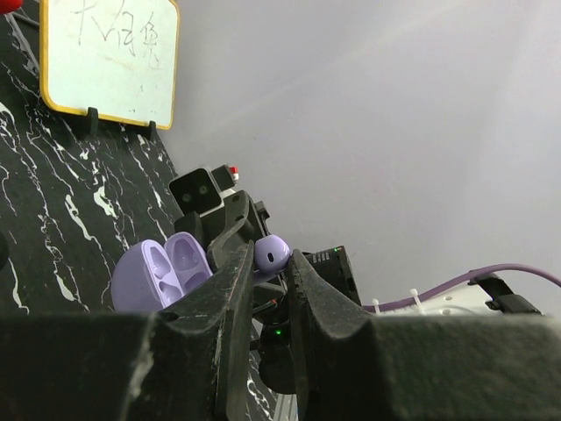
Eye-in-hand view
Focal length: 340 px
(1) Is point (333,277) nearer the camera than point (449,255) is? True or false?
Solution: true
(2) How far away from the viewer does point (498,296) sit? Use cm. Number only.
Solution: 33.3
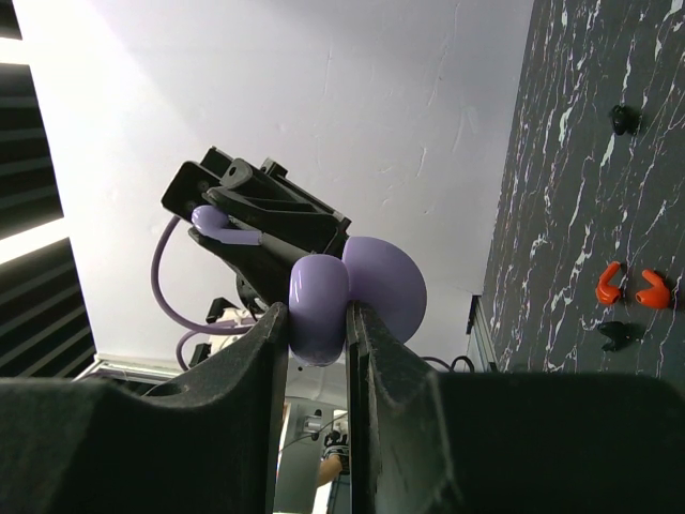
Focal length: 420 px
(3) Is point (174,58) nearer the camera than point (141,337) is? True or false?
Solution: true
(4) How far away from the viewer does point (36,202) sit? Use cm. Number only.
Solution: 207.4
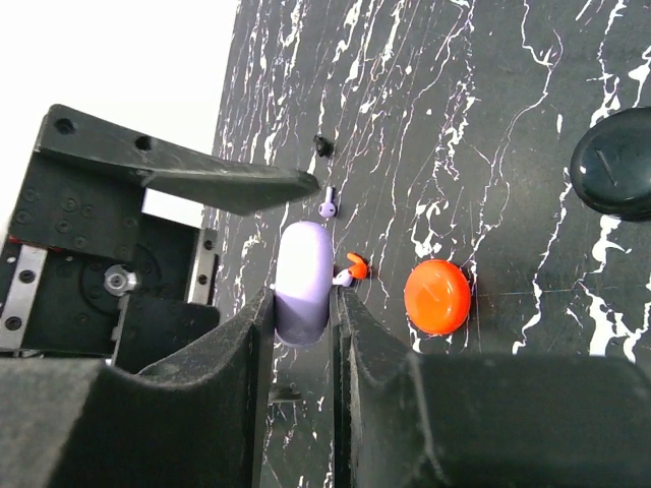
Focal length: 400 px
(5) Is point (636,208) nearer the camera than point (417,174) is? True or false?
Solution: true
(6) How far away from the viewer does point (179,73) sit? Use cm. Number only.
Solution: 70.6
